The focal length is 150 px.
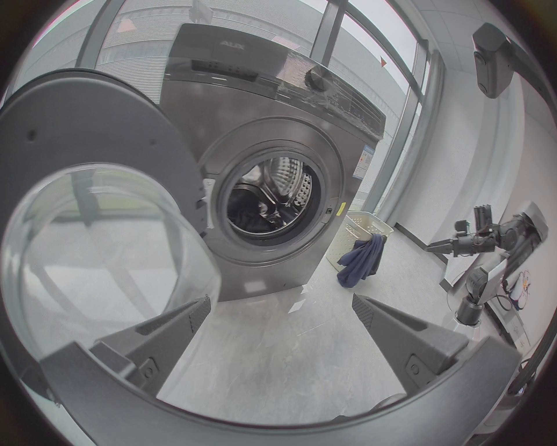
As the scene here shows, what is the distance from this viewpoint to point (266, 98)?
9.34 inches

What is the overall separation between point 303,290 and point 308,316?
0.499 ft

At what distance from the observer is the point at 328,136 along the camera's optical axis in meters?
0.335

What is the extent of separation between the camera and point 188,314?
0.070 m

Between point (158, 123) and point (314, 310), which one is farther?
point (314, 310)

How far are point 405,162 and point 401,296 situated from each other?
168.3cm

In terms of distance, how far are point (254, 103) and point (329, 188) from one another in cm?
31.8

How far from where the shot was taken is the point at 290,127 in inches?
11.66

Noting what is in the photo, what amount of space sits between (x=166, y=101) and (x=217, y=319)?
69.1 centimetres

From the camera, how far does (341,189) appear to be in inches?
18.30

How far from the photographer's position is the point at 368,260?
2.460 feet

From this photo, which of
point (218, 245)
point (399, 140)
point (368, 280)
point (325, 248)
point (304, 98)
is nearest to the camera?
point (304, 98)

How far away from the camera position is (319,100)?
0.870 ft

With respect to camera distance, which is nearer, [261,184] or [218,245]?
[218,245]

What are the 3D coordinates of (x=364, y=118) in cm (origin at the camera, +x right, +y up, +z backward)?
(23.7, 28.7, -32.6)

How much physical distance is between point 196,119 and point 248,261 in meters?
0.424

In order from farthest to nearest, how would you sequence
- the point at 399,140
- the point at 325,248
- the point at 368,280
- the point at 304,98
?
1. the point at 399,140
2. the point at 368,280
3. the point at 325,248
4. the point at 304,98

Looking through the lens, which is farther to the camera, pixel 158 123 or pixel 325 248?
pixel 325 248

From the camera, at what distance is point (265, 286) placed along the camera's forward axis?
62.0 centimetres

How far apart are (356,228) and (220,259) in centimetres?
71.7

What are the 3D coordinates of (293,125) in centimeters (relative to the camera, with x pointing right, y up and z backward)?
(3.2, 21.3, -29.5)

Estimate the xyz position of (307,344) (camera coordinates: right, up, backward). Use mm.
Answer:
(118, -506, -510)

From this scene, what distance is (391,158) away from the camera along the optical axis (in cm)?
159.5
